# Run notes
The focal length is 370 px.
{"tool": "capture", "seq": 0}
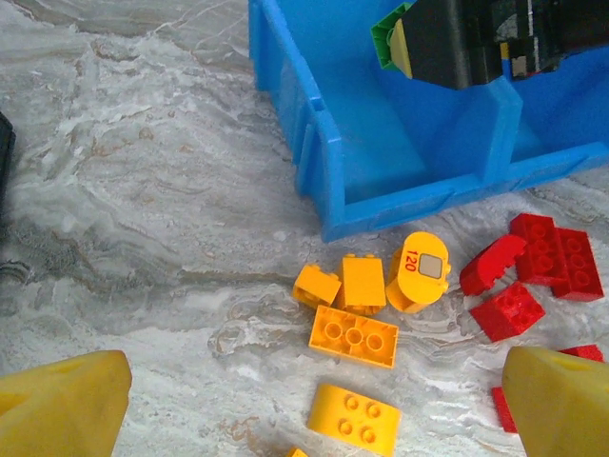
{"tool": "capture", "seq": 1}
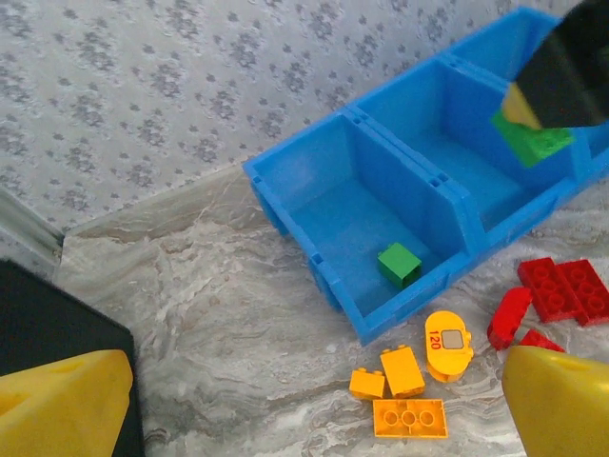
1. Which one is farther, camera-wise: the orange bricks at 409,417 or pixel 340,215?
Pixel 340,215.
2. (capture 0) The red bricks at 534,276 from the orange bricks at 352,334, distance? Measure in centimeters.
17.0 centimetres.
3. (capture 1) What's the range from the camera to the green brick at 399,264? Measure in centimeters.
41.8 centimetres.
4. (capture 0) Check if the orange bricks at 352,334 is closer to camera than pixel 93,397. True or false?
False.
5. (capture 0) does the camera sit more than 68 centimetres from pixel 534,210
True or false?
False.
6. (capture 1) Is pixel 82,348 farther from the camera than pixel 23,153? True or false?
False.
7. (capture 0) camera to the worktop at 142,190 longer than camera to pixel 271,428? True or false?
True.
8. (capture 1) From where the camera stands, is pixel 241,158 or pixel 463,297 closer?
Pixel 463,297.
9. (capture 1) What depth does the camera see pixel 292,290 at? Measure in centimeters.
46.8 centimetres.
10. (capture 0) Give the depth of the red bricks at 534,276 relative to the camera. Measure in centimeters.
32.1 centimetres.
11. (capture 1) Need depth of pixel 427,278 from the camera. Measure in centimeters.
37.8 centimetres.
